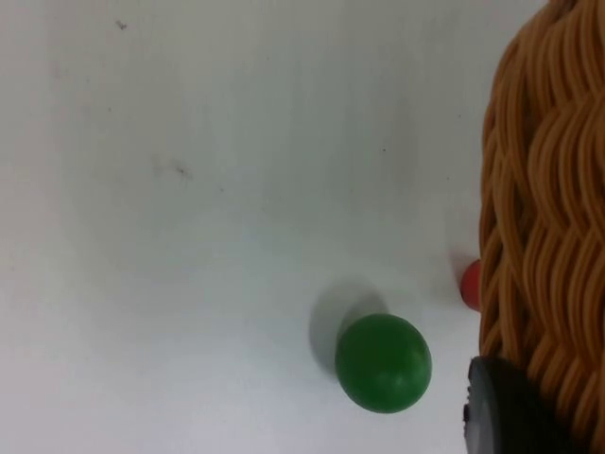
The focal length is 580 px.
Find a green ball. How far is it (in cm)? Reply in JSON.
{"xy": [383, 355], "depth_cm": 24.8}
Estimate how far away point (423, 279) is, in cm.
29.0
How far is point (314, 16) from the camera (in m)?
0.26
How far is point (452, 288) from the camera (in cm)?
29.8
